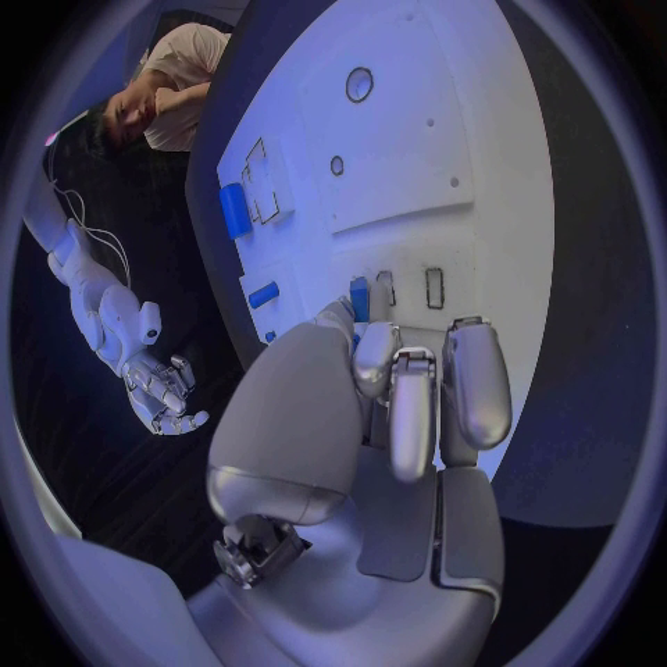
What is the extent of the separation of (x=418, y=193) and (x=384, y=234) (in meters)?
0.04

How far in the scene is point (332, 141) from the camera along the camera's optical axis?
0.11 metres

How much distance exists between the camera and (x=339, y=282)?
0.541 feet

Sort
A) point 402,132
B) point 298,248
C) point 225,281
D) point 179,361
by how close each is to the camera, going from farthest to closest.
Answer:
point 225,281 > point 179,361 > point 298,248 > point 402,132

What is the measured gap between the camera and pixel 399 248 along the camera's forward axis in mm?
120

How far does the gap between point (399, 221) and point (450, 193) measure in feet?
0.13

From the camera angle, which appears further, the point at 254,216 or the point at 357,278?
the point at 254,216

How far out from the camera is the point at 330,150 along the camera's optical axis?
11.8 centimetres

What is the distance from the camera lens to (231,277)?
1.050 feet

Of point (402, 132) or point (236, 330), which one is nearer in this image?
point (402, 132)

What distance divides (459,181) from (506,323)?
7.7 cm

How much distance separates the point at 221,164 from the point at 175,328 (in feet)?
2.14

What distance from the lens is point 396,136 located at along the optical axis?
8.9cm

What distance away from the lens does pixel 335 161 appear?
11.9 centimetres

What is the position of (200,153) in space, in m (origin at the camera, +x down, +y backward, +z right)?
(-0.285, -0.252, -0.266)

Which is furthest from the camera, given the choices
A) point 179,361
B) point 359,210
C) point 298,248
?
point 179,361

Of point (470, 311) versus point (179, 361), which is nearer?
point (470, 311)

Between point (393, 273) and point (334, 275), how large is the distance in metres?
0.06

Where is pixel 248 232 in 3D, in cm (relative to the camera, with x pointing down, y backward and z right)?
(-10.3, -21.4, -11.2)

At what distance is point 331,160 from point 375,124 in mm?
41

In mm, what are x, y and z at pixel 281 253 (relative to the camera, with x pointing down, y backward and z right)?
(-73, -202, -61)

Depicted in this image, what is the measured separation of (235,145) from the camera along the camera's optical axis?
7.06 inches

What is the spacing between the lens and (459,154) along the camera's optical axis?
0.242ft
